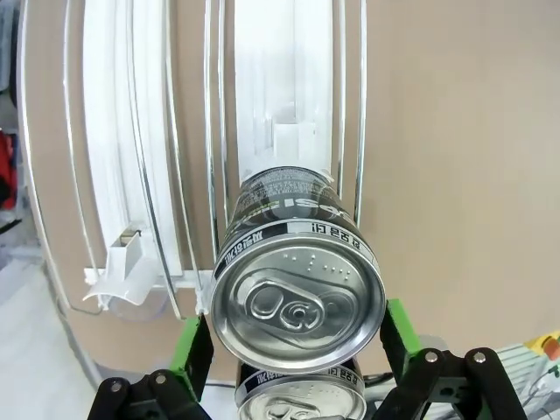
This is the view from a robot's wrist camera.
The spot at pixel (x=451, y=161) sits 22.9 centimeters from the camera.
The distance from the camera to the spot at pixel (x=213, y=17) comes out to 18.0 centimeters.
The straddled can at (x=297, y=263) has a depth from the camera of 9.0 centimeters.
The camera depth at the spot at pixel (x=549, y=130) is 21.8 centimeters.
